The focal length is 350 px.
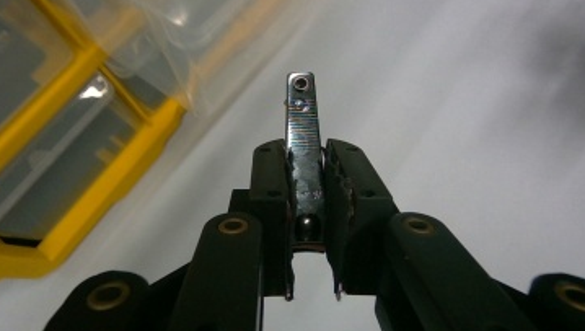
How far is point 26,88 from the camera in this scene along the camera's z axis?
167mm

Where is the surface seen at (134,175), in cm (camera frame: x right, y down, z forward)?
(-12.5, 0.8, 27.2)

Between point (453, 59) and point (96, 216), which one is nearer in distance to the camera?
point (96, 216)

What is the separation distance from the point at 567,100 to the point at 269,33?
0.266m

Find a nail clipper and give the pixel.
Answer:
[302,137]

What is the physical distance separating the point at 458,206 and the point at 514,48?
0.162 meters

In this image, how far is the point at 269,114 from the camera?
0.997 feet

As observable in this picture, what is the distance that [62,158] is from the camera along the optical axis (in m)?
0.214

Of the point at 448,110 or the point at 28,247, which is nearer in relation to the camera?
the point at 28,247

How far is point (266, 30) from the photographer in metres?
0.329

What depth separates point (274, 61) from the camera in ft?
1.051

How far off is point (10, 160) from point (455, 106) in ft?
1.049

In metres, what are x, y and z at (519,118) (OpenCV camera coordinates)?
(0.191, -0.040, 0.307)

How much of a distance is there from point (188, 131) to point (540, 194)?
0.944 feet

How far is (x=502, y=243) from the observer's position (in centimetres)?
27.5

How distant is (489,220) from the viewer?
0.919ft

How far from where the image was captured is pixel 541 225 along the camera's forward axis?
0.280m
